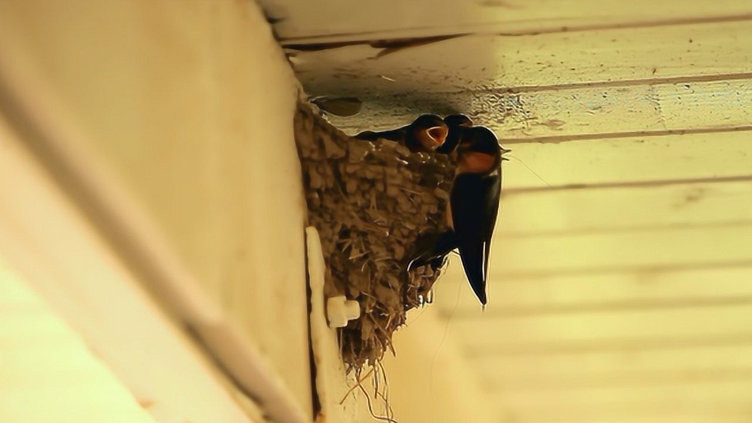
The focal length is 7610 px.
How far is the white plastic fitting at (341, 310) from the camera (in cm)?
627.9
